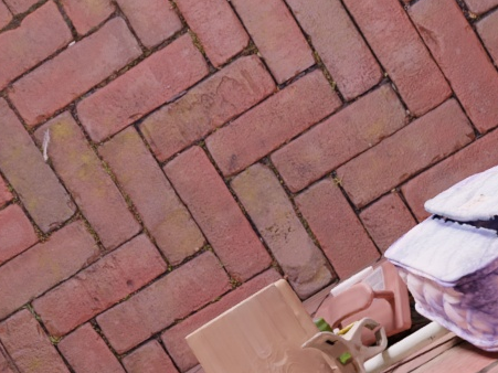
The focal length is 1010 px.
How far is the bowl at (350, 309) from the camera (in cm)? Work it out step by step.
Opposite edges: (370, 265), (367, 343)
Physical size parallel to the image plane ≈ 8.0 cm
Size in pixels = sqrt((370 - 367)^2 + (343 - 265)^2) = 78 px
Depth = focal length * physical size / size in pixels = 1010 * 8.0 / 78 = 103.6 cm
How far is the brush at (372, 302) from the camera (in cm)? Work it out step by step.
Opposite edges: (314, 313), (413, 313)
Physical size parallel to the image plane ≈ 9.0 cm
Size in pixels = 413 - 314 = 99 px
Depth = focal length * physical size / size in pixels = 1010 * 9.0 / 99 = 91.8 cm
